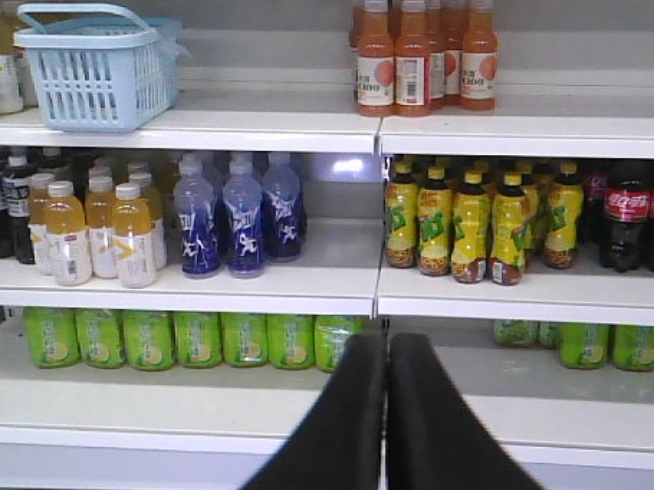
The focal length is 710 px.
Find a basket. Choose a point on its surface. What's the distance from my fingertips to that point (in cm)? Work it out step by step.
Where the fingertips would meet: at (385, 388), depth ≈ 12.0 cm
Basket: at (92, 75), depth ≈ 99.6 cm
Ahead = object depth - fingertip depth = 99.6 - 12.0 = 87.6 cm
Right of the fingertips ≈ -40.7 cm
Down from the fingertips ≈ -21.9 cm
Total distance = √(ahead² + right² + down²) = √(87.6² + (-40.7)² + (-21.9)²) = 99.0 cm
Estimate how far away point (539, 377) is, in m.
1.471
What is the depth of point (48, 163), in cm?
120.7
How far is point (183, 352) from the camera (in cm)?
129.7
